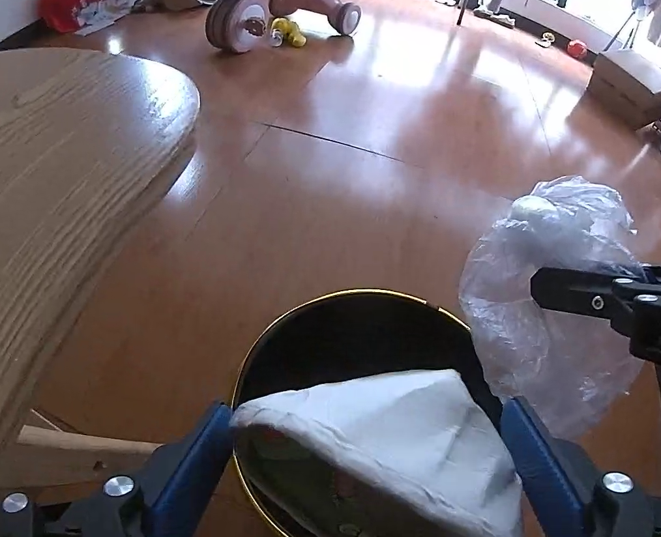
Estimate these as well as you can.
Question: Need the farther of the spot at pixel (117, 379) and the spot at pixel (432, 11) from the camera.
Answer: The spot at pixel (432, 11), I'd say.

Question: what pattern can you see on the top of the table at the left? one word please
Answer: grain

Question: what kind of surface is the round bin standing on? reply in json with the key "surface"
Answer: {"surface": "shiny reddish-brown floor"}

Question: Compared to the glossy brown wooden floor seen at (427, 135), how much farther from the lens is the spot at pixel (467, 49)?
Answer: By about 637 millimeters.

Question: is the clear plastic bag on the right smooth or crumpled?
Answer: the clear plastic bag is crumpled.

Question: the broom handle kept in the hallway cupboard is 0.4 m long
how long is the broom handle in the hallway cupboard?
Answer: the broom handle is 0.4 m long.

